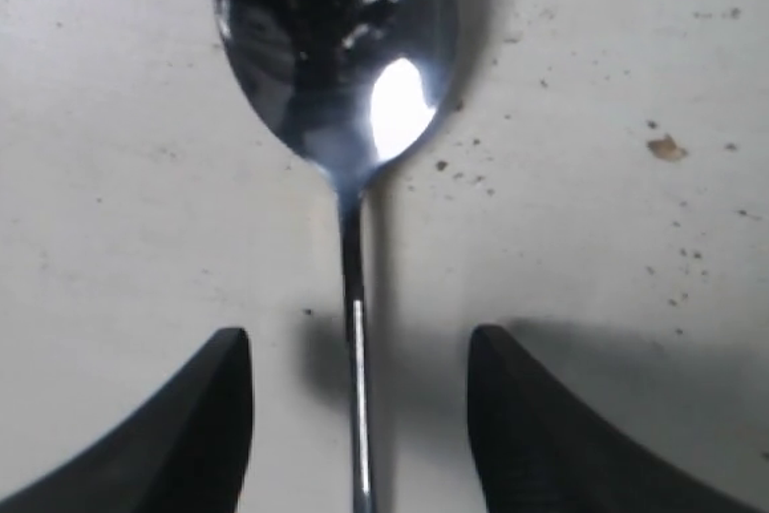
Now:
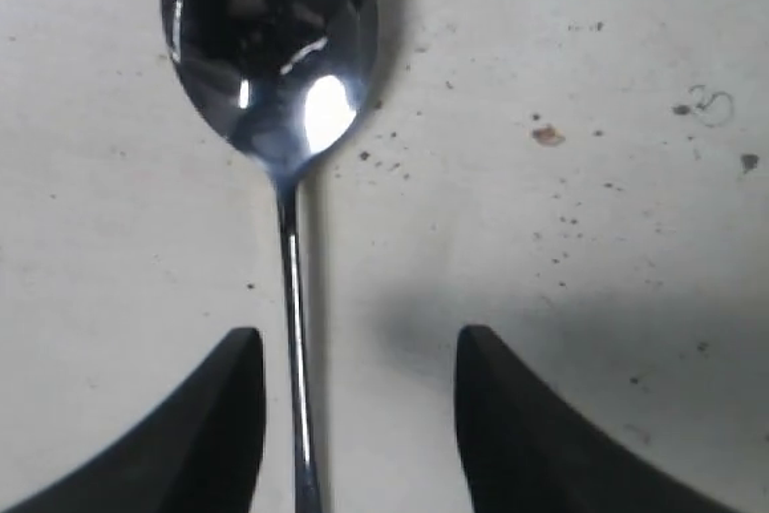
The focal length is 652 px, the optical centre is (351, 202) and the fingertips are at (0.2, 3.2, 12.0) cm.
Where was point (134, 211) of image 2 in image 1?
[182, 220]
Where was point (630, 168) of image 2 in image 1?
out of view
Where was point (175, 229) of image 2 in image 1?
[226, 241]
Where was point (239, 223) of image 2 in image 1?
[296, 238]
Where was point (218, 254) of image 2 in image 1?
[272, 272]
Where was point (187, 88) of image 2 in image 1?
[237, 72]
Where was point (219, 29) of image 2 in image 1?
[275, 7]
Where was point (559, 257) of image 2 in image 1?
[678, 298]
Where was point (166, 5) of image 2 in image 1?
out of view
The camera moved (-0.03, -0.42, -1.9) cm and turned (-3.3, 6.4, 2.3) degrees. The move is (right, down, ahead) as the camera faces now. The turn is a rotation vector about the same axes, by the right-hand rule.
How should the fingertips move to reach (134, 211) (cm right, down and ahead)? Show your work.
Match in image 1: (182, 220)
Lens distortion: small
With the camera's turn undone = (182, 220) rotated by (3.3, -6.4, -2.3) degrees = (102, 191)
Disparity in x = 102 - 134 = -32 px
Pixels from centre = 102 - 351 = -249 px
Depth = (focal length · move right - pixels from centre · move ahead) / disparity = (652 · (-0.03) - (-249) · (-1.9)) / (-32) = (-19.56 - 473.1) / (-32) = -492.66 / (-32) = 15.4 cm
Right of the camera = (x - centre x) · depth / focal length = (134 - 351) · 15.4 / 652 = -5.1 cm
Down from the camera = (y - centre y) · depth / focal length = (211 - 202) · 15.4 / 652 = 0.2 cm
Offset = (right, down, depth) - fingertips = (-5.1, 0.2, 15.4) - (0.2, 3.2, 12.0) = (-5.3, -3.0, 3.4) cm
If I closed now, would that point be between the fingertips? no
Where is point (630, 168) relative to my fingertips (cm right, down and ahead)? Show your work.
Match in image 1: out of view, so can't triangulate
Estimated depth ≈ 13.7 cm
Right of the camera = (x - centre x) · depth / focal length = (630 - 351) · 13.7 / 652 = 5.9 cm
Down from the camera = (y - centre y) · depth / focal length = (168 - 202) · 13.7 / 652 = -0.7 cm
Offset = (right, down, depth) - fingertips = (5.9, -0.7, 13.7) - (0.2, 3.2, 12.0) = (5.7, -3.9, 1.7) cm
If I closed now, would that point be between the fingertips? no
